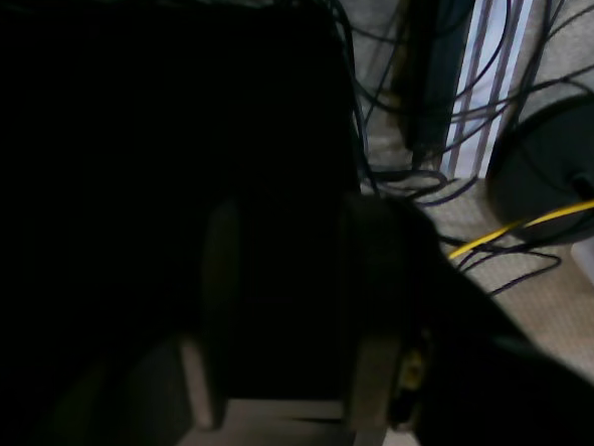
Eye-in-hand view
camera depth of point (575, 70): 25 inches
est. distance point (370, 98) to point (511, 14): 7 inches
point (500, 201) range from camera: 28 inches
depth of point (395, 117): 26 inches
